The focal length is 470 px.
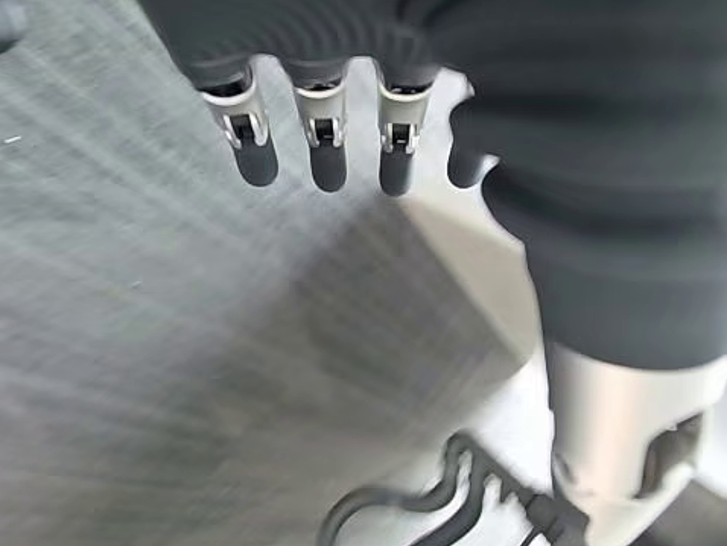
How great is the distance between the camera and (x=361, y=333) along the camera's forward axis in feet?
3.83

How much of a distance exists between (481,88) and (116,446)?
99.3cm

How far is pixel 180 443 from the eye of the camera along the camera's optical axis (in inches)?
38.01

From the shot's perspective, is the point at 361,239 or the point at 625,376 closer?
the point at 625,376

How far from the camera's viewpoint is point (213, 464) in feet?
3.46

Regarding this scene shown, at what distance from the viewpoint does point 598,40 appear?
0.157ft

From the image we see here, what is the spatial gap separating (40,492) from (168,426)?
21.1 cm

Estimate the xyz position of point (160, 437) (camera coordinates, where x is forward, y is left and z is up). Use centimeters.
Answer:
(92.6, 38.7, -31.4)

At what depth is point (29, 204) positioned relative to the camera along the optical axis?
24.97 inches

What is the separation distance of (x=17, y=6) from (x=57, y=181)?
0.652ft

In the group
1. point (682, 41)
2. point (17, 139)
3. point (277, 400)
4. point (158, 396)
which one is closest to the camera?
point (682, 41)

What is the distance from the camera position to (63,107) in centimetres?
60.9

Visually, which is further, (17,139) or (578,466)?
(17,139)

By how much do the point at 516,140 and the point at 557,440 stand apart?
52 mm

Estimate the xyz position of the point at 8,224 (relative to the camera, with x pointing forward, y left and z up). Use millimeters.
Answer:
(630, 447, 61)

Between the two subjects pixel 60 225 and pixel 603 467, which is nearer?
pixel 603 467

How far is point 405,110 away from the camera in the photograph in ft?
0.51

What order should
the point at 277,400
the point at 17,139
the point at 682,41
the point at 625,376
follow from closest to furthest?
the point at 682,41 < the point at 625,376 < the point at 17,139 < the point at 277,400

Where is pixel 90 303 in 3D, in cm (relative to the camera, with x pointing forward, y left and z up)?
(73.4, 40.5, -4.6)

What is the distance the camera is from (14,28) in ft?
1.80

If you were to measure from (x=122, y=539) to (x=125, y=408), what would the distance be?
0.34 metres

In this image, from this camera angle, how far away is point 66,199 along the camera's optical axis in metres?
0.66

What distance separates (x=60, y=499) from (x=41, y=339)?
13.19 inches
